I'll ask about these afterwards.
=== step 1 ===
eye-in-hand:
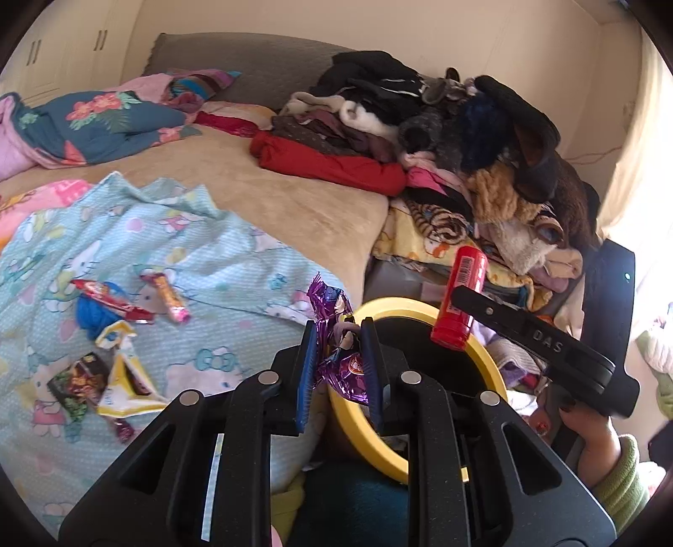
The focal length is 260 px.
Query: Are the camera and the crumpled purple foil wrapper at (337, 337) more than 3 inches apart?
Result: yes
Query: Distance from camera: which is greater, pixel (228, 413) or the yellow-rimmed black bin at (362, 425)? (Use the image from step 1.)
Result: yellow-rimmed black bin at (362, 425)
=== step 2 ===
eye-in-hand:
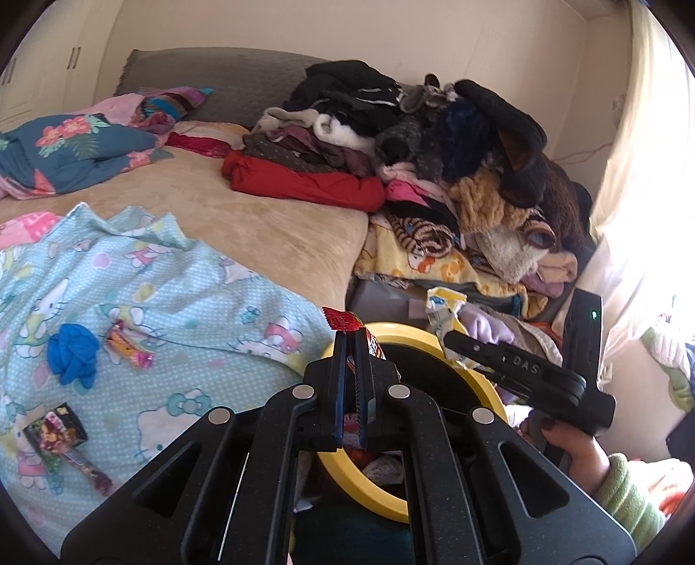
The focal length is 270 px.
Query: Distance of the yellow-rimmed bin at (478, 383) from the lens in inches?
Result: 13.2
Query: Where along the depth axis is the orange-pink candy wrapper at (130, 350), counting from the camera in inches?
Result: 8.0
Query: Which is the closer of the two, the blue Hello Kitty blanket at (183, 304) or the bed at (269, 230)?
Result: blue Hello Kitty blanket
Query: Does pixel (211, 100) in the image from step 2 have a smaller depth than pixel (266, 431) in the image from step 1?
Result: no
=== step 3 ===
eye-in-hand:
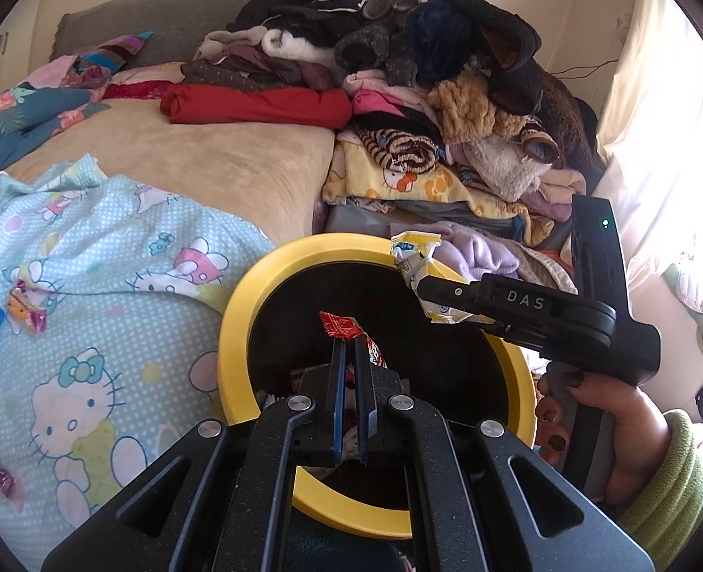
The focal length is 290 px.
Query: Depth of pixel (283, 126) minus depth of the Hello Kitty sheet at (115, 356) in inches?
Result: 18.3
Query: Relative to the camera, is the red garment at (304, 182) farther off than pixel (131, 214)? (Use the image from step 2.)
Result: yes
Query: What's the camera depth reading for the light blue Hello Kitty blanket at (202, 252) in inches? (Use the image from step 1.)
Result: 13.3
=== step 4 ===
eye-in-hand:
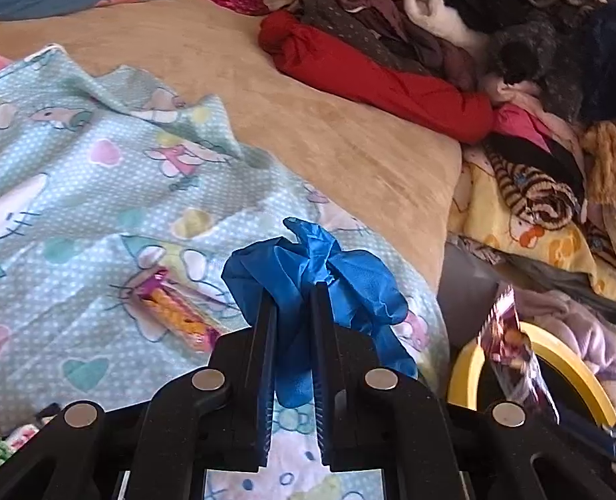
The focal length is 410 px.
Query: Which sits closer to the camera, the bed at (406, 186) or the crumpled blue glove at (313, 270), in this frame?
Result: crumpled blue glove
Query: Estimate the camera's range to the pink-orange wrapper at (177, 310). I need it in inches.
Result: 10.0
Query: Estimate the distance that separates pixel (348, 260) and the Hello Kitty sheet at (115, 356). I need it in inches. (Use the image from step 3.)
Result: 9.0
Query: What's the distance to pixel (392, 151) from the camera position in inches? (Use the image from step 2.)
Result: 31.2
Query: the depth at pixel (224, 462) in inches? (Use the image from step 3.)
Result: 2.4
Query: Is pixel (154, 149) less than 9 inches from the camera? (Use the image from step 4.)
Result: no
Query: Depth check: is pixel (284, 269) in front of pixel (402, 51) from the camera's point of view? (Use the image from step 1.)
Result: yes
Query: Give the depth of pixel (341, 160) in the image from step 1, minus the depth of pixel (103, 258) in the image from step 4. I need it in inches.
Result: 21.2
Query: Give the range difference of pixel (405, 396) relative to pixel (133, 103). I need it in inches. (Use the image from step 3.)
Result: -21.6
